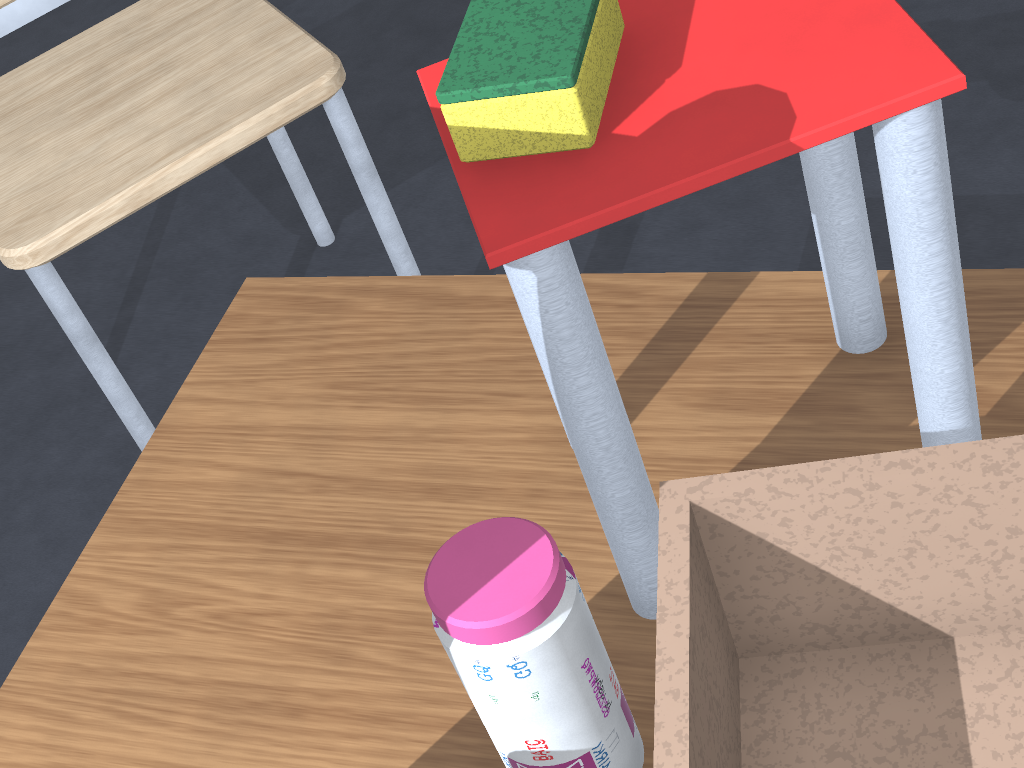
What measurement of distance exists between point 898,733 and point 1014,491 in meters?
0.126

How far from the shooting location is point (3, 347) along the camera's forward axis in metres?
2.391

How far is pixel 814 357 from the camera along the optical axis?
2.932ft

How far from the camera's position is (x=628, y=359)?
937 mm

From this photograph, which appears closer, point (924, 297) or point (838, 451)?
point (924, 297)

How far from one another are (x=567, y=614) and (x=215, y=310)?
1737 mm

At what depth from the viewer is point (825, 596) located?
28.33 inches

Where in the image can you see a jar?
[529,649]

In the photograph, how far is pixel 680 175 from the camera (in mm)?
627

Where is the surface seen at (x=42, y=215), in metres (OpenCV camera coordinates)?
(-0.514, -0.184, 1.719)

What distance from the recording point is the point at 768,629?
740mm

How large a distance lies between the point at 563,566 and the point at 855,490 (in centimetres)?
13.0

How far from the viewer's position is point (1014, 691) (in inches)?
27.72

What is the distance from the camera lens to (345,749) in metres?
0.790

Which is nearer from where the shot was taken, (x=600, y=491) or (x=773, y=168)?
(x=600, y=491)

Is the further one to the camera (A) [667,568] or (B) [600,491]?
(B) [600,491]

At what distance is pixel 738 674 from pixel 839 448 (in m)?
0.153

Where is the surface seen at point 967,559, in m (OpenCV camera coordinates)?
(0.201, 0.077, 0.693)
